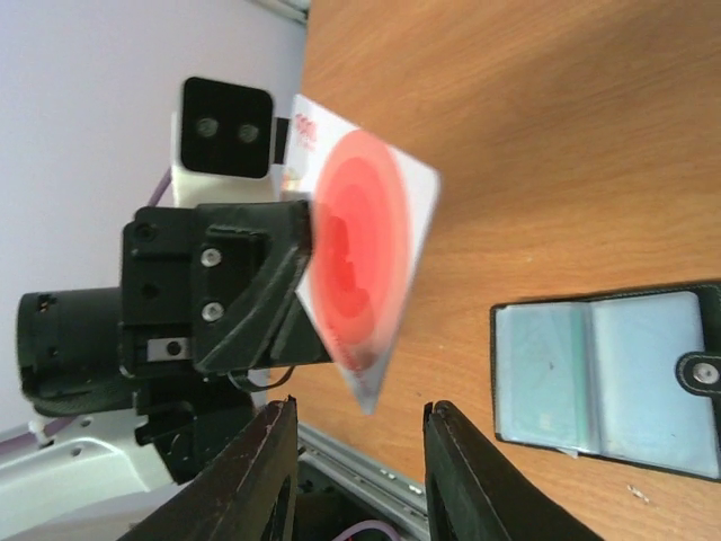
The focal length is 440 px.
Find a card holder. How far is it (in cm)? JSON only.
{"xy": [606, 377], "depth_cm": 27.2}
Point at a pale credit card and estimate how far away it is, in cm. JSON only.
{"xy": [374, 196], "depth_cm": 9.8}
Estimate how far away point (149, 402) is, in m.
0.20
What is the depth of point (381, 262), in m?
0.10
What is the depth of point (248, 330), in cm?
14.5
